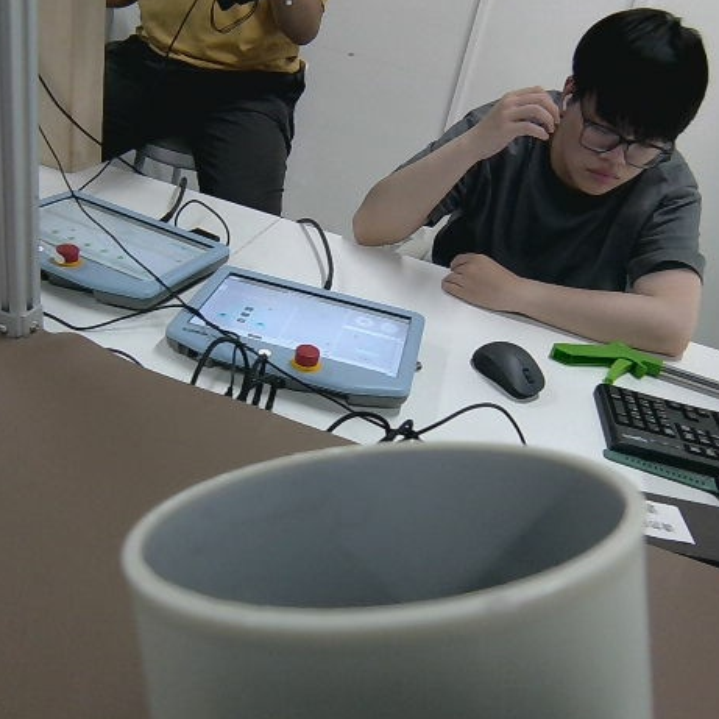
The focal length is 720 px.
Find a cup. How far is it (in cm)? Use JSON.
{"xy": [384, 587], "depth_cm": 15.6}
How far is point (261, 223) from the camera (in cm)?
125.8
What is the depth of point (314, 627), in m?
0.09
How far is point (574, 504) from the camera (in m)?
0.14
